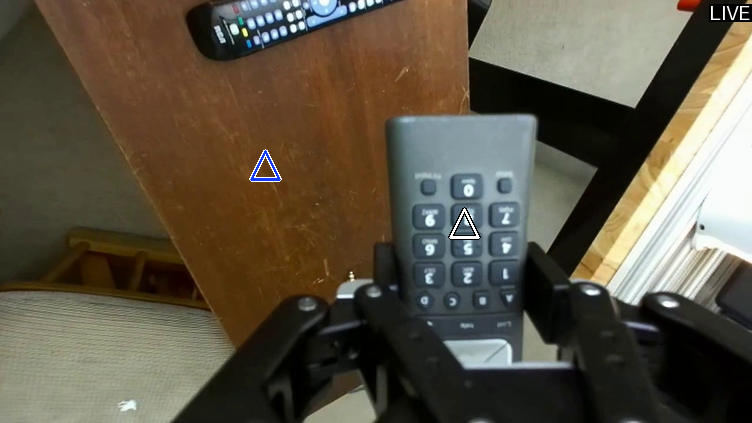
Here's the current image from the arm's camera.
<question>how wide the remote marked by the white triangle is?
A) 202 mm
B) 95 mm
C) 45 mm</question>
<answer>C</answer>
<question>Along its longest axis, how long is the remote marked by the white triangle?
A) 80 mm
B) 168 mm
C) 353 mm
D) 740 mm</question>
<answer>A</answer>
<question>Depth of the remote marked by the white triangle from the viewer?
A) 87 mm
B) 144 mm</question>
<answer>B</answer>
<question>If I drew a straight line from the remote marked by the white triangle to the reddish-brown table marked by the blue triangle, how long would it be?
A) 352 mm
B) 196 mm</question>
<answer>A</answer>
